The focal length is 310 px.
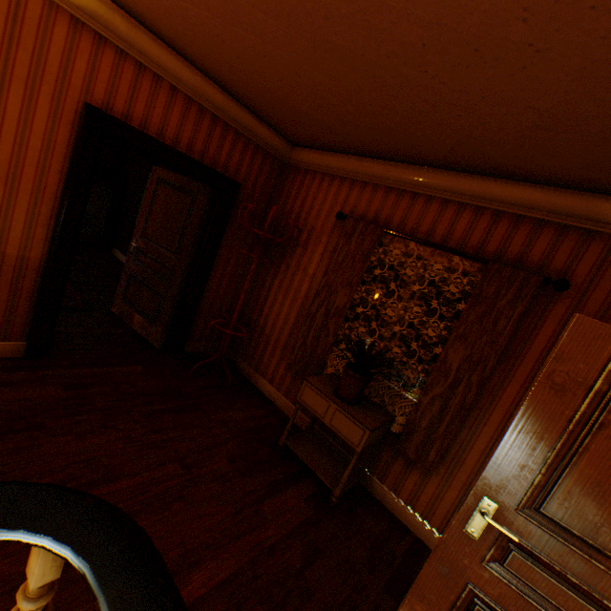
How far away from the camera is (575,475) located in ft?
4.79

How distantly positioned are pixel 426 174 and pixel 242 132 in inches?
84.9

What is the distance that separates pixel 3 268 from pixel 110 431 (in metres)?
1.68

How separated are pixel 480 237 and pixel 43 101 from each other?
379cm

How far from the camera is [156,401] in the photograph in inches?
124

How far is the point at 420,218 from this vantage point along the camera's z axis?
3.10 m

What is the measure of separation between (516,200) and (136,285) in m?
4.67

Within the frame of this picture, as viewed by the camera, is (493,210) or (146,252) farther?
(146,252)

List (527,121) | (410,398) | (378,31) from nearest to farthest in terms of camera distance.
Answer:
(378,31), (527,121), (410,398)

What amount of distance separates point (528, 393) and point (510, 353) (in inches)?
43.8

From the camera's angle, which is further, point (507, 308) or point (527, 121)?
point (507, 308)

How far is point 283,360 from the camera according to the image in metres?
4.03

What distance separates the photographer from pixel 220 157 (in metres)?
3.58

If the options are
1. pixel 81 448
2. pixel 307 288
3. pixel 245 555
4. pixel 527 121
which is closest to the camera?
pixel 527 121

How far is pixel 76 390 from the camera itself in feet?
9.39

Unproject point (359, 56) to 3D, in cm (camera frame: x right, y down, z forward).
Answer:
(32, -150, 184)

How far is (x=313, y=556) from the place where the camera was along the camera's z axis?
7.37 feet

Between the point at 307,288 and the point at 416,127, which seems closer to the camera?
the point at 416,127

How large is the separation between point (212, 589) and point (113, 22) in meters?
4.12

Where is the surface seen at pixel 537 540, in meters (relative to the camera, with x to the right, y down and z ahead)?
(1.16, 1.18, 1.53)

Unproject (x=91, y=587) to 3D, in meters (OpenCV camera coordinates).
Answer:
(-0.44, 0.58, 0.63)

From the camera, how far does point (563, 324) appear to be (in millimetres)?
2352

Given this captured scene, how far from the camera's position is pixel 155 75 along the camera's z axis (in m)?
2.83
